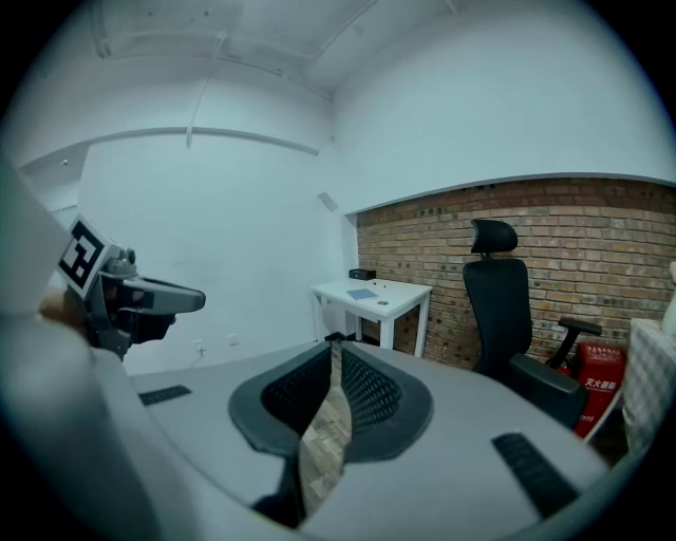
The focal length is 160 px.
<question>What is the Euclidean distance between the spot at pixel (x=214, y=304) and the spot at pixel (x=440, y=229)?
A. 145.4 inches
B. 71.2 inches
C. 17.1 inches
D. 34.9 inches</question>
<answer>B</answer>
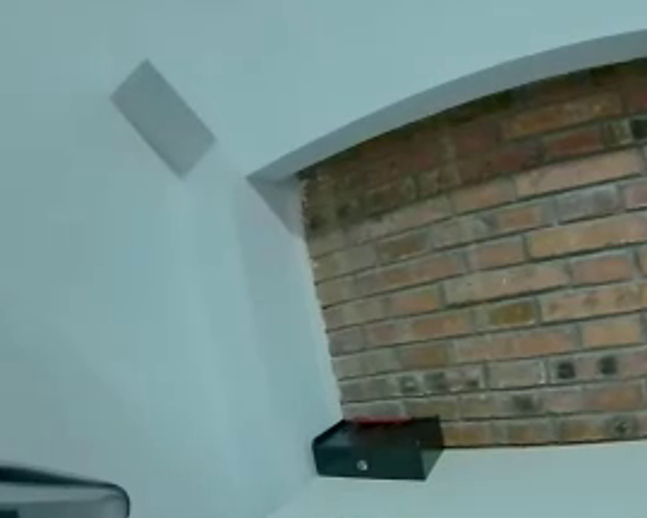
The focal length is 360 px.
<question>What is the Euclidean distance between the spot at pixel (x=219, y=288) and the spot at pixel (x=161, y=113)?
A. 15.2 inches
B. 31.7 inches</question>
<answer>A</answer>
